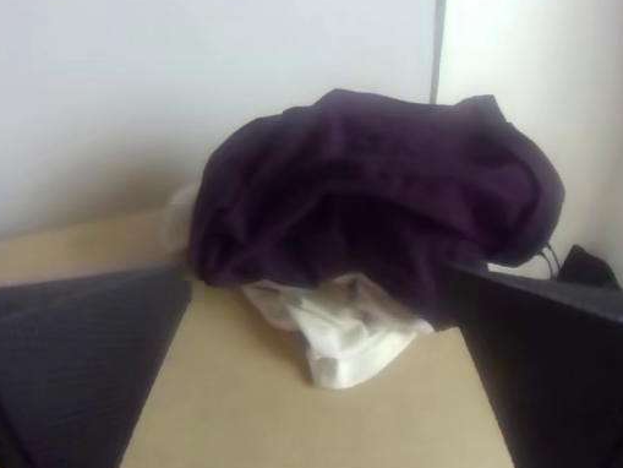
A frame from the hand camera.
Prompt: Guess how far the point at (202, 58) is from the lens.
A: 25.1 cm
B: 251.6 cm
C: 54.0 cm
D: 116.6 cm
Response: C

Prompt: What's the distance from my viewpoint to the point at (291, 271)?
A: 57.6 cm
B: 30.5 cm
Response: B

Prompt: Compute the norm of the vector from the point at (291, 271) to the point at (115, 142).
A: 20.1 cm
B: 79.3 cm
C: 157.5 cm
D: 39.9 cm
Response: D

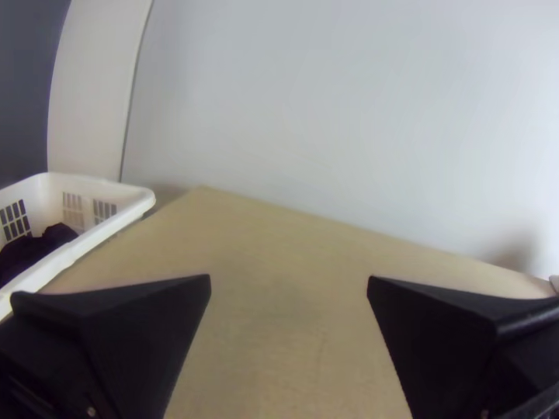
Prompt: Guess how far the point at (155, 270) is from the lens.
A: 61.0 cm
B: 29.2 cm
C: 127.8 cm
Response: B

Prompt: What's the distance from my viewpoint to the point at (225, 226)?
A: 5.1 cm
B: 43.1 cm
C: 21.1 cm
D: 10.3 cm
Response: B

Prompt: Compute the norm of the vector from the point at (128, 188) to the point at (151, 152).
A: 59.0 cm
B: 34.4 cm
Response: B

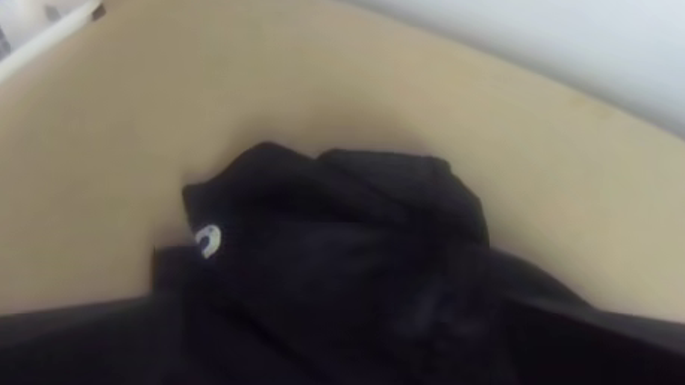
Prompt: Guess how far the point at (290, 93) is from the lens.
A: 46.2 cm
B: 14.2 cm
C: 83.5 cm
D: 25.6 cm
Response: A

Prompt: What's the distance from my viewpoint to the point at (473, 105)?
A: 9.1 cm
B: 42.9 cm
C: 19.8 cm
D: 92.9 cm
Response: B

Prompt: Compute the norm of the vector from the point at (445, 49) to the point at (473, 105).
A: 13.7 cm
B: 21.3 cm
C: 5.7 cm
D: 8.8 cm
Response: D

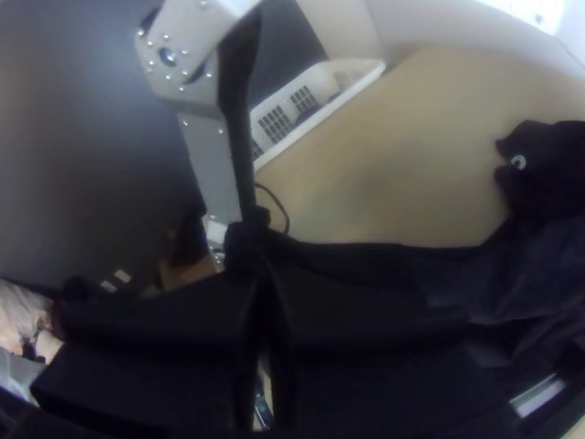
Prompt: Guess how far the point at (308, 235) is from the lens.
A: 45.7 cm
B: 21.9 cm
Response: A

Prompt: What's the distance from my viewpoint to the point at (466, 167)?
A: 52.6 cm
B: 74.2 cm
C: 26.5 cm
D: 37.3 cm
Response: D

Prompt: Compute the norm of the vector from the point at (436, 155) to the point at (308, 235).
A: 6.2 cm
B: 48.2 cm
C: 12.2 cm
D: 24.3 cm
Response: D

